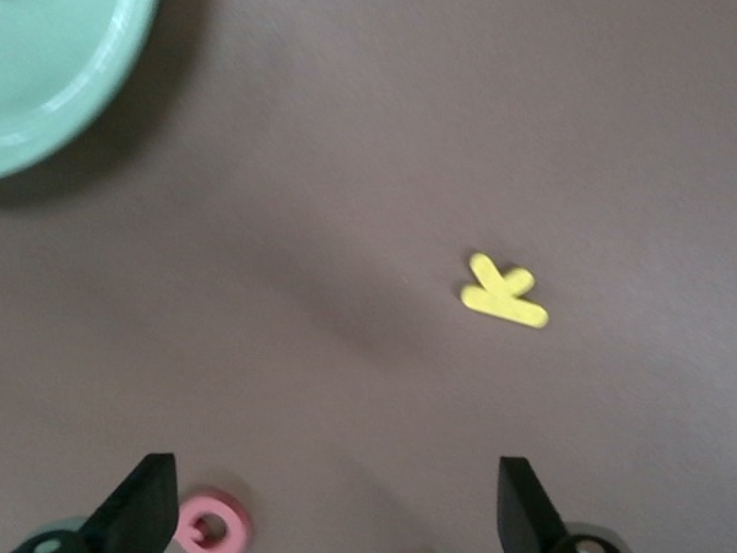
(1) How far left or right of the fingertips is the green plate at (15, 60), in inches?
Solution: left: 5.5 inches
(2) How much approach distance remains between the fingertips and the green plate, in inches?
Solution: about 3.3 inches
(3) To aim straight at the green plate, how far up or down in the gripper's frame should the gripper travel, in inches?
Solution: up: 5.8 inches
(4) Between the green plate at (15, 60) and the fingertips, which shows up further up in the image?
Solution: the green plate at (15, 60)
